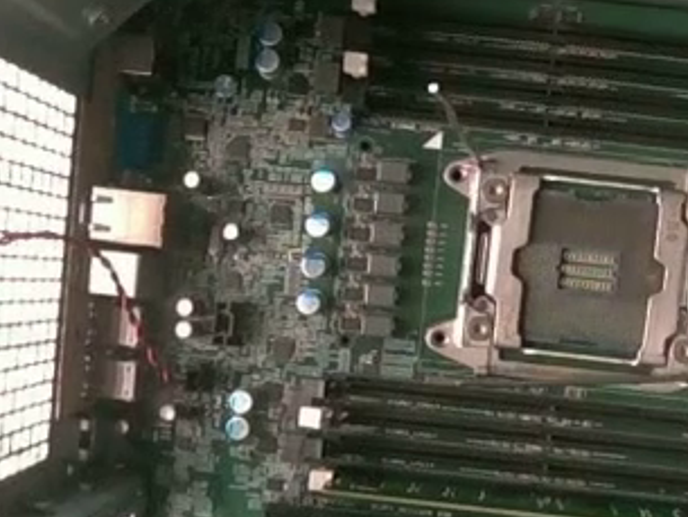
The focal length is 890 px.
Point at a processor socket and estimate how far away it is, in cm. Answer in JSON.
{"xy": [587, 269], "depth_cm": 30.1}
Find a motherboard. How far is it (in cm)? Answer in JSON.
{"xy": [531, 303], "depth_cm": 30.2}
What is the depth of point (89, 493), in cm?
28.1
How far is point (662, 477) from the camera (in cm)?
30.3
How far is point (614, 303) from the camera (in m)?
0.301
